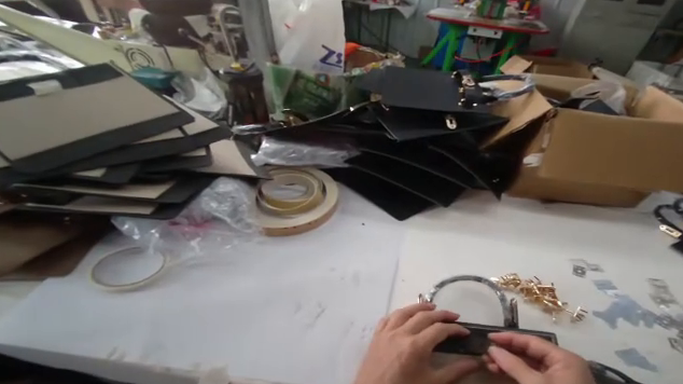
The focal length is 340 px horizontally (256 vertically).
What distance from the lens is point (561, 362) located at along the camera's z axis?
0.942ft

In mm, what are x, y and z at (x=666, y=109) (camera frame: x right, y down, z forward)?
(723, -246, 666)

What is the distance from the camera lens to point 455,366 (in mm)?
335

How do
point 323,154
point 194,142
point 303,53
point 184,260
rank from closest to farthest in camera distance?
point 184,260, point 194,142, point 323,154, point 303,53

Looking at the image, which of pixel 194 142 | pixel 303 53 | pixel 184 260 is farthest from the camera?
pixel 303 53

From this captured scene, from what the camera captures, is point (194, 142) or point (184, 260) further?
point (194, 142)

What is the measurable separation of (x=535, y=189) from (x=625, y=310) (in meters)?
0.318

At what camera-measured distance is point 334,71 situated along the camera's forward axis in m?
0.929

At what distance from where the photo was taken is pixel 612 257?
0.530 meters

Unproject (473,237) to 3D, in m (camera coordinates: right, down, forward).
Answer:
(0.240, 0.110, 0.575)

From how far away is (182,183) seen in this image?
0.580 meters

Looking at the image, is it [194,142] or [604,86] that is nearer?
[194,142]

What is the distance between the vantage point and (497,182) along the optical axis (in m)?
0.695

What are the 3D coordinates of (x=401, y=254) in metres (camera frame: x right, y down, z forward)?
(0.101, 0.138, 0.538)

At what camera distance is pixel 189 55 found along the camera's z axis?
1.020 m

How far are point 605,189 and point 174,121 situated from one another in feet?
2.608

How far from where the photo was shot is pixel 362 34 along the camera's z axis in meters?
4.611

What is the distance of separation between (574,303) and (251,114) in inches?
33.64

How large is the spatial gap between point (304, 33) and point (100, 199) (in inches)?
26.23

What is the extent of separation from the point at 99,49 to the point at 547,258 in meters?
1.306

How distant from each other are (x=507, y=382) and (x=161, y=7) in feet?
4.153

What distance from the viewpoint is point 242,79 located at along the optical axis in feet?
2.633
